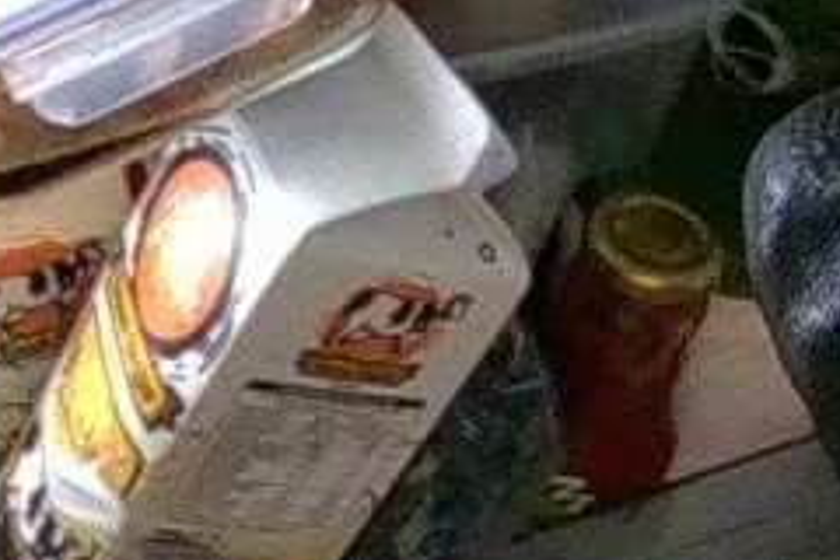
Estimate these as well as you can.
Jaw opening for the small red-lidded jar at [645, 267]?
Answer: The estimated width of the small red-lidded jar at [645, 267] is 4.0 cm.
